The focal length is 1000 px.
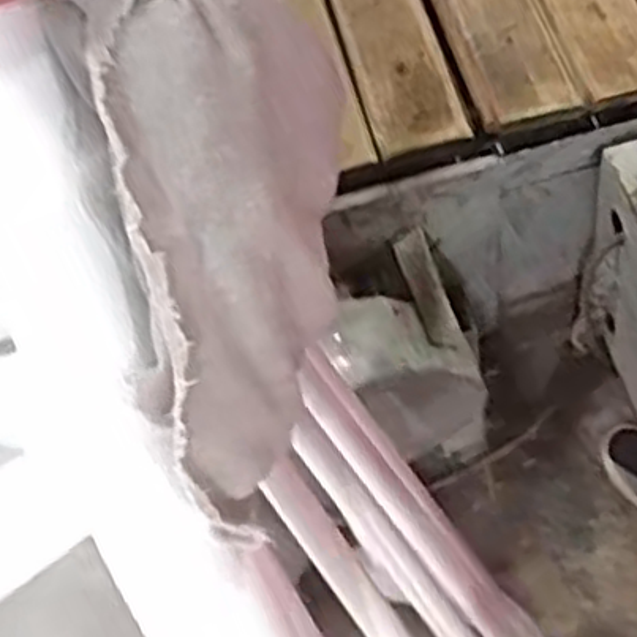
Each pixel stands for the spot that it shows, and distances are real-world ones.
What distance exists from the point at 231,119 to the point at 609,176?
2.560 feet

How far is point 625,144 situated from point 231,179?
2.516 feet

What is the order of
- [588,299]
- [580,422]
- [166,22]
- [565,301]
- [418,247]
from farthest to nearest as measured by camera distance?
1. [580,422]
2. [565,301]
3. [588,299]
4. [418,247]
5. [166,22]

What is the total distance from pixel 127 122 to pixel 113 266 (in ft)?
0.143

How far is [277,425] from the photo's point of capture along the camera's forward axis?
12.53 inches

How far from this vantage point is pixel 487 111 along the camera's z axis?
3.108 ft

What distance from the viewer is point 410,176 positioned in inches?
36.80

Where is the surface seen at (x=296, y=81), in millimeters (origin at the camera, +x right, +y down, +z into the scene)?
(-6, -69, 290)

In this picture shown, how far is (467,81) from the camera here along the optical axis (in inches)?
37.16

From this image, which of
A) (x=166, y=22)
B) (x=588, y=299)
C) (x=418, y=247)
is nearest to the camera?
(x=166, y=22)

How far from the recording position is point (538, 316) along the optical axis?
48.59 inches

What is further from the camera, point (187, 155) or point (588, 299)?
point (588, 299)

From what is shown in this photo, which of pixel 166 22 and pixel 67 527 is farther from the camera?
pixel 67 527

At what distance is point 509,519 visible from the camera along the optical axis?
1347mm

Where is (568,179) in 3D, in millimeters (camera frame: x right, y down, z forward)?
(254, -141, 996)

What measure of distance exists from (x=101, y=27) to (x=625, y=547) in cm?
119.6

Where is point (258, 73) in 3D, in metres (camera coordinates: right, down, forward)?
(-0.016, -0.066, 0.271)

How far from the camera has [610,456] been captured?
1344 millimetres

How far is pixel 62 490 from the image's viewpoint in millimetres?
348

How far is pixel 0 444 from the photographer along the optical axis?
39.1 cm

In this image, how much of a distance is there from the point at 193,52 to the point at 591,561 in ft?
3.852

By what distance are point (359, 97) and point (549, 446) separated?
635mm

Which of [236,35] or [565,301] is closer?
[236,35]
